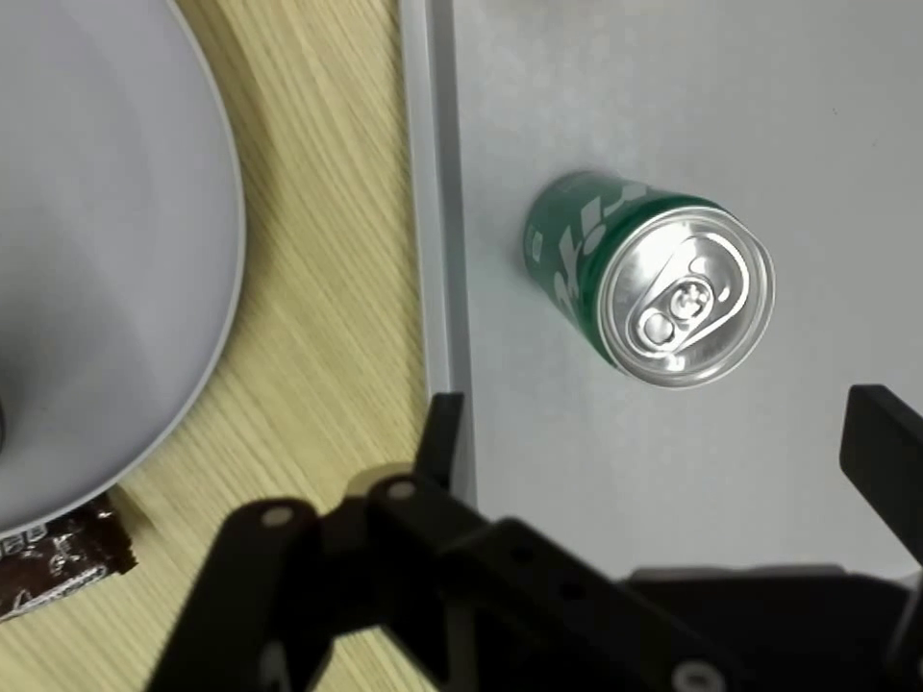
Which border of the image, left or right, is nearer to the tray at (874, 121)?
right
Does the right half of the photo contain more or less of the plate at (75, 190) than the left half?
less
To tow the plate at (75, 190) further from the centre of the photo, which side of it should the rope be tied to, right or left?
left
